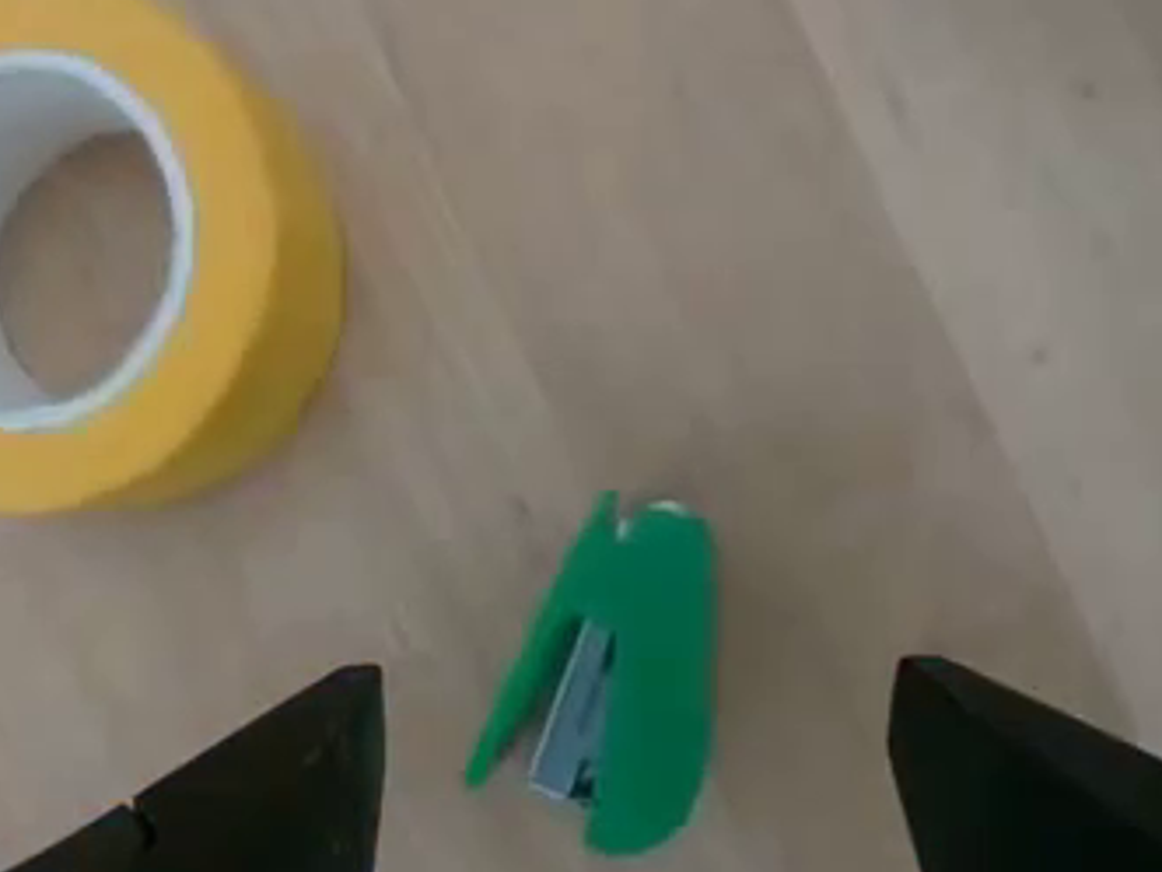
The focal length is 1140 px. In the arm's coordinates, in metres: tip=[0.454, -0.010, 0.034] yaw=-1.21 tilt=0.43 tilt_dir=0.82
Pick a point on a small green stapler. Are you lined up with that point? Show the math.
Small green stapler: pixel (607, 677)
Where the gripper would land: (653, 683)
Offset right in the image: about -0.006 m
Offset up in the image: about 0.000 m
Image right, in the arm's axes = (cos(yaw), sin(yaw)) = (cos(-1.21), sin(-1.21)) = (0.353, -0.936)
Image up, in the arm's axes = (-sin(yaw), cos(yaw)) = (0.936, 0.353)
Move = offset right * image right + offset up * image up = -0.006 * (0.353, -0.936) + 0.000 * (0.936, 0.353) = (-0.002, 0.006) m
New position = tip + move = (0.454, -0.010) + (-0.002, 0.006) = (0.452, -0.004) m
Distance to move = sqrt((-0.002)^2 + 0.006^2) = 0.006 m
Lined up (within 0.02 m)? 0.006 < 0.02, so yes
